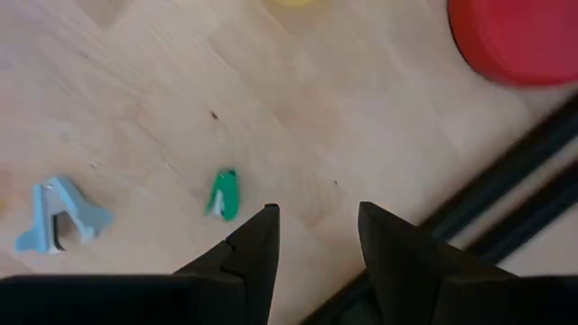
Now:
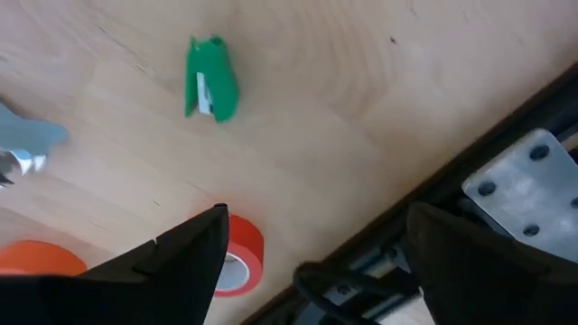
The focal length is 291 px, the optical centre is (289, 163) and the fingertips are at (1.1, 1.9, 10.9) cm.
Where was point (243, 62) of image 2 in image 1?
[245, 186]
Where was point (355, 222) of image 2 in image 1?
[309, 305]
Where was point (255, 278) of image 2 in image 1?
out of view
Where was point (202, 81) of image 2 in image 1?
[220, 195]
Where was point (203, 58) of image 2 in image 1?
[224, 182]
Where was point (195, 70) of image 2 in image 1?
[216, 188]
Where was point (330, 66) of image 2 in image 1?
[298, 194]
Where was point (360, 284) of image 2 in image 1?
out of view
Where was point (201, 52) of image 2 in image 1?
[223, 178]
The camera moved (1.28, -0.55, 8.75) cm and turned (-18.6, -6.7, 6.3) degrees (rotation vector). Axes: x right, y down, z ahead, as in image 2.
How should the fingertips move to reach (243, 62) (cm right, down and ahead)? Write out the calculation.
Same point in image 1: (245, 186)
Lens distortion: small
Corrected for the turn = (245, 186) rotated by (18.6, 6.7, -6.3) degrees = (276, 93)
Parallax in x = 276 − 243 = 33 px
Pixels from centre = 276 − 289 = -13 px
Depth = (focal length × move right − pixels from centre × move ahead) ÷ parallax = (291 × 1.28 − (-13) × 8.75) ÷ 33 = (372.48 − (-113.75)) ÷ 33 = 486.23 ÷ 33 = 14.7 cm
Right of the camera = (x − centre x) × depth ÷ focal length = (243 − 289) × 14.7 ÷ 291 = -2.3 cm
Down from the camera = (y − centre y) × depth ÷ focal length = (62 − 163) × 14.7 ÷ 291 = -5.1 cm
From the fingertips = (right, down, depth) − fingertips = (-2.3, -5.1, 14.7) − (1.1, 1.9, 10.9) = (-3.4, -7.0, 3.8) cm
Would the fingertips close on that exact spot? no
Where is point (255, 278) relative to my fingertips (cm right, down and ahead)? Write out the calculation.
Same point in image 1: out of view, so can't triangulate
Depth by eye ≈ 19.8 cm
Right of the camera = (x − centre x) × depth ÷ focal length = (255 − 289) × 19.8 ÷ 291 = -2.3 cm
Down from the camera = (y − centre y) × depth ÷ focal length = (278 − 163) × 19.8 ÷ 291 = 7.8 cm
From the fingertips = (right, down, depth) − fingertips = (-2.3, 7.8, 19.8) − (1.1, 1.9, 10.9) = (-3.4, 5.9, 8.9) cm
Would the fingertips close on that exact spot? no
